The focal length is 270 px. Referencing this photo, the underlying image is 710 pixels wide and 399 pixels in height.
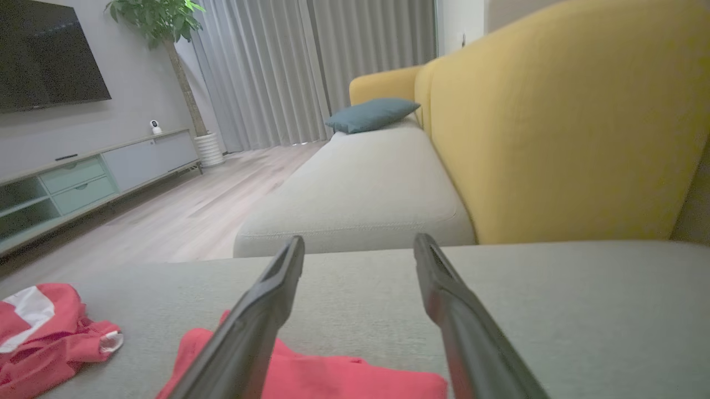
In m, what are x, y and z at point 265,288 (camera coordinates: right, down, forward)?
(-0.027, 0.021, 0.083)

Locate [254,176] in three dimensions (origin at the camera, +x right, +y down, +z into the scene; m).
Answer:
(-0.919, -0.415, 2.502)

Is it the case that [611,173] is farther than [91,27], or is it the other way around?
[91,27]

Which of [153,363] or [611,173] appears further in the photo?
[611,173]

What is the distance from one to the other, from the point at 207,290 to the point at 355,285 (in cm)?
21.5

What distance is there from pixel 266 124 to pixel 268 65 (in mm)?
725

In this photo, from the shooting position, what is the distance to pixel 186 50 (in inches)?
128.15

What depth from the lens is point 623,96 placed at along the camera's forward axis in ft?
1.167

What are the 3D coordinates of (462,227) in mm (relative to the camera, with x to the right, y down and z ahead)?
(226, 12, 573)

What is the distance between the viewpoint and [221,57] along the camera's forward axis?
343.1 centimetres

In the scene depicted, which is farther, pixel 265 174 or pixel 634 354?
pixel 265 174

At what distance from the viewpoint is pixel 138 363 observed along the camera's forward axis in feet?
0.912

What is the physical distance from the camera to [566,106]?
1.230ft

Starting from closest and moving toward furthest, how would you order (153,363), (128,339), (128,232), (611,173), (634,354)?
1. (634,354)
2. (153,363)
3. (128,339)
4. (611,173)
5. (128,232)

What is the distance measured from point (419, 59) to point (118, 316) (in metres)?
3.663

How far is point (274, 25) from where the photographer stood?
10.543 feet

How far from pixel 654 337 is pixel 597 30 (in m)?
0.378

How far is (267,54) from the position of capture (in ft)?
11.036

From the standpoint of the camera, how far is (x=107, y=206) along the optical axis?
2.366 m

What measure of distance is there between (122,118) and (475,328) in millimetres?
3423

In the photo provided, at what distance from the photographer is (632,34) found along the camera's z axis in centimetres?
33.2

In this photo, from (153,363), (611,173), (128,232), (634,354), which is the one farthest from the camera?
(128,232)

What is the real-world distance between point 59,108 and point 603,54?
3151 millimetres
